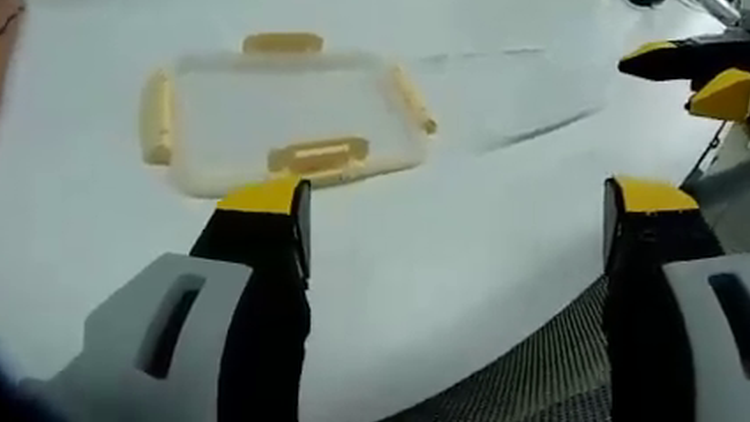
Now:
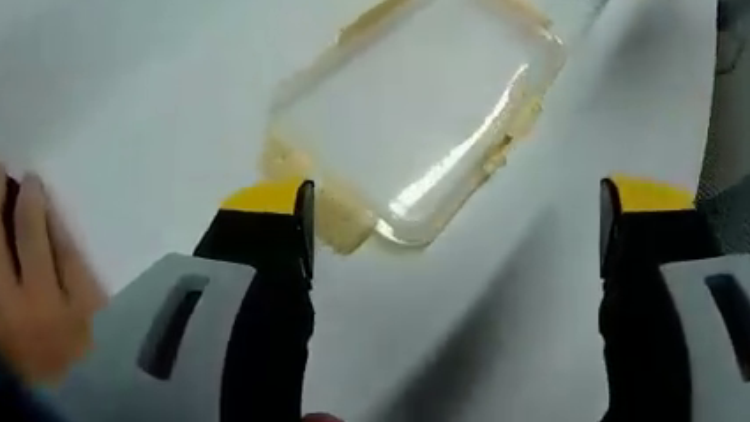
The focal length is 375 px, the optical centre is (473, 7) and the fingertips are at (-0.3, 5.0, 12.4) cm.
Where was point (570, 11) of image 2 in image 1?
[471, 134]
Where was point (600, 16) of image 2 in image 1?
[510, 147]
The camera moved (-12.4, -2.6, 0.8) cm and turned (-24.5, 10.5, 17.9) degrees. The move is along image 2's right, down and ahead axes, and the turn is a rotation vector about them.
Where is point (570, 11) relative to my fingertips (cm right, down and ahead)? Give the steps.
In image 1: (471, 134)
Lens distortion: small
Corrected for the turn = (471, 134) rotated by (24.5, -10.5, -17.9) degrees = (417, -23)
Shift in x = 417 − 570 = -153 px
Pixels from centre = 417 − 473 = -56 px
Depth = (focal length × move right − pixels from centre × move ahead) ÷ shift = (375 × (-12.4) − (-56) × 0.8) ÷ (-153) = (-4650 − (-44.8)) ÷ (-153) = -4605.2 ÷ (-153) = 30.1 cm
Right of the camera ≈ 8.0 cm
Down from the camera ≈ 0.4 cm
Offset = (right, down, depth) − fingertips = (8.0, 0.4, 30.1) − (-0.3, 5.0, 12.4) = (8.3, -4.6, 17.7) cm
Would the fingertips close on that exact spot? no
